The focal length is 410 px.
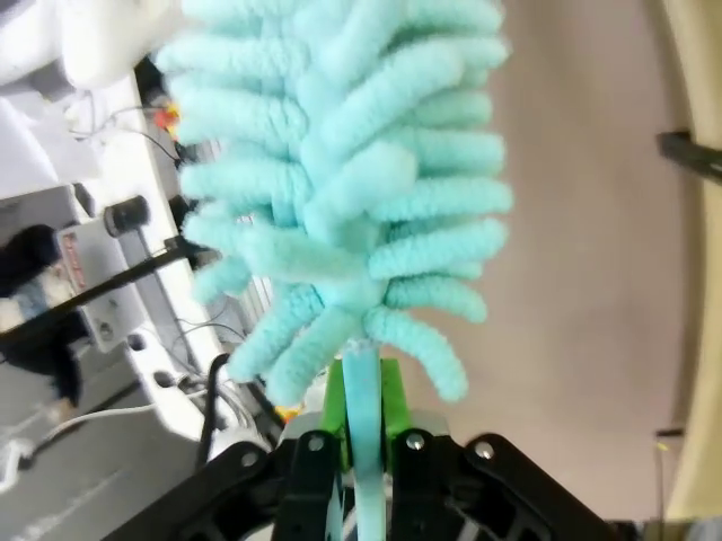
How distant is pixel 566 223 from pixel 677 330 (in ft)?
0.67

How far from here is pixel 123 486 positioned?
6.721 ft

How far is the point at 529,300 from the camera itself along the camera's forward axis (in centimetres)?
49.0

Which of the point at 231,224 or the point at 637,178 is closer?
the point at 231,224

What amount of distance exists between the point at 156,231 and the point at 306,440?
0.97 m

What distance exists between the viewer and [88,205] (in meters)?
1.09

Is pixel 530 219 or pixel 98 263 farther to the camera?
pixel 98 263

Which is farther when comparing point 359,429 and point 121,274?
point 121,274

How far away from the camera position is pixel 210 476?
89 millimetres

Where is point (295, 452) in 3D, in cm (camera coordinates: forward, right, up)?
(9.8, -1.7, -4.5)

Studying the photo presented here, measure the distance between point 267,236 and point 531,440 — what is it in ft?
2.01

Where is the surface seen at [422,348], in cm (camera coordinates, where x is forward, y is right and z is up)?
(10.6, 1.7, -1.8)

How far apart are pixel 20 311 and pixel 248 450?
1905 millimetres

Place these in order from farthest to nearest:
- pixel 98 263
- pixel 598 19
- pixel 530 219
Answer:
pixel 98 263
pixel 530 219
pixel 598 19

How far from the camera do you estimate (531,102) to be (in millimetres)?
397

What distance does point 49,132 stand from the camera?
2.429 ft

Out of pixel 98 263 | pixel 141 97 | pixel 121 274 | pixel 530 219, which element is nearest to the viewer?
pixel 530 219

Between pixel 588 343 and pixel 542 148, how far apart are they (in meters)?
0.25

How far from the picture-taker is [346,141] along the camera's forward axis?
8.5 cm

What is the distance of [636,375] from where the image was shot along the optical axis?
0.44 meters

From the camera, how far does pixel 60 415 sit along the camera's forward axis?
160.4 centimetres

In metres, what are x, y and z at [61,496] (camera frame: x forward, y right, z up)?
(1.670, -1.753, -1.273)

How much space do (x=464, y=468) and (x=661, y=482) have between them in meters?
0.65
